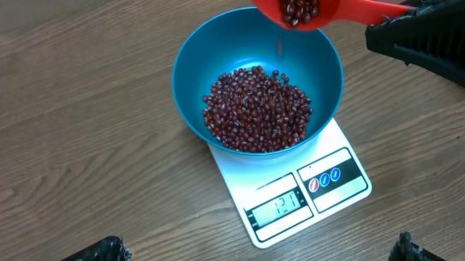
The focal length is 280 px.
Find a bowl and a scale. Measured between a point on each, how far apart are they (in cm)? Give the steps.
Bowl: pixel (238, 41), depth ~ 32.7 cm
Scale: pixel (291, 187), depth ~ 32.0 cm
Gap in the image plane ~ 18.2 cm
Depth gap = 32.7 - 32.0 = 0.7 cm
Distance = sqrt(gap in the image plane**2 + depth gap**2) = sqrt(18.2**2 + 0.7**2) = 18.2 cm
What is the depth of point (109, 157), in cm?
35.4
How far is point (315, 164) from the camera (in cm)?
32.7
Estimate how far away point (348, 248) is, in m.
0.316
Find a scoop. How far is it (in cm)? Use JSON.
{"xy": [366, 12], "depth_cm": 15.9}
